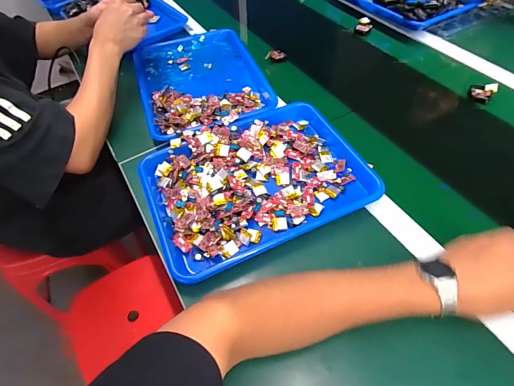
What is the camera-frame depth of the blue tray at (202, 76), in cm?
69.0
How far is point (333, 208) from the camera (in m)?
0.50
